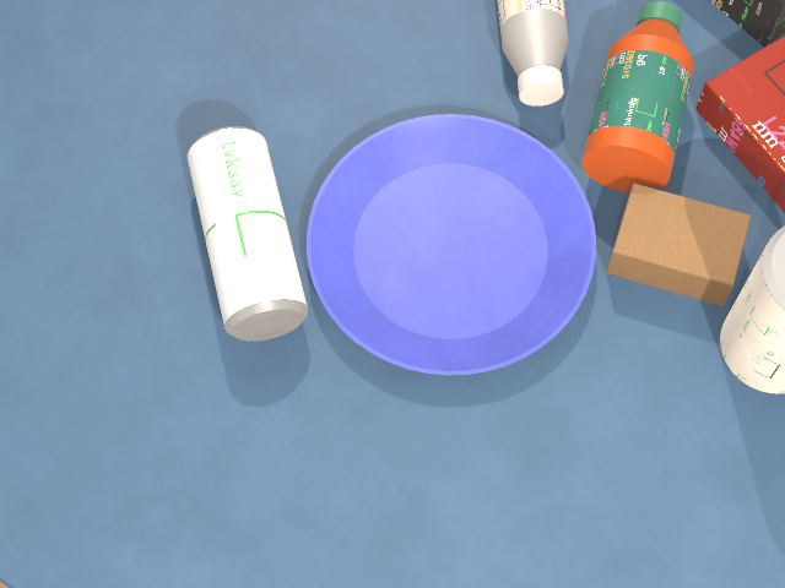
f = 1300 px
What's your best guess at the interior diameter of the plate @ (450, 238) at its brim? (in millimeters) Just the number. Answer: 182
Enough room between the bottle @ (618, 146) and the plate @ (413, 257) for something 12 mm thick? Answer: No
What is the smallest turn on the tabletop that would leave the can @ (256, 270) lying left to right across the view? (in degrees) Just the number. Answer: 76
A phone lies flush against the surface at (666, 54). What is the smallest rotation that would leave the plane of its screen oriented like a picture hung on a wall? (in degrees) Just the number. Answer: 73
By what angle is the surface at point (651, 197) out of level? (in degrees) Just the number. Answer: 0
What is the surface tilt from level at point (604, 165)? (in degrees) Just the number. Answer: 90
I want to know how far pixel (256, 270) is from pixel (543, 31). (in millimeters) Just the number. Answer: 257
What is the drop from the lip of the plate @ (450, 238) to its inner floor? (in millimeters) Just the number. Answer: 15
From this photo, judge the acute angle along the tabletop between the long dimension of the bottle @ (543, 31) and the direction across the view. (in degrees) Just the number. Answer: 87
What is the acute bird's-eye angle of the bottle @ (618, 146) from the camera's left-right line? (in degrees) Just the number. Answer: 75
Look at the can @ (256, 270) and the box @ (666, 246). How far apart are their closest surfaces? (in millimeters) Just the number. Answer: 195
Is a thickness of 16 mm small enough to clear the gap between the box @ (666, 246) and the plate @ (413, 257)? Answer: No
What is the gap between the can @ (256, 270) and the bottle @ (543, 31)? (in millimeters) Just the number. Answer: 173
